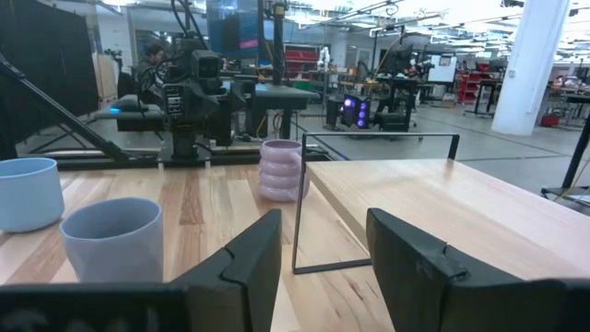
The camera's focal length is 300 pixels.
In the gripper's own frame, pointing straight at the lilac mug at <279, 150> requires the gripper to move down.
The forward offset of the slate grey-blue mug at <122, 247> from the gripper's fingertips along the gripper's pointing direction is 13.0 centimeters.
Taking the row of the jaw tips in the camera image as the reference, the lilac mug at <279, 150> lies above it.
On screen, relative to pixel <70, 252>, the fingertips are higher.
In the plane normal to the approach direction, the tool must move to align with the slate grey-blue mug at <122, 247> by 16.8 centimeters to the left and 10.6 centimeters down.
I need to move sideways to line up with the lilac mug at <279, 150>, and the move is 4.1 centimeters to the left.
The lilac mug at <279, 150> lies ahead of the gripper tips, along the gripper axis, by 41.6 centimeters.
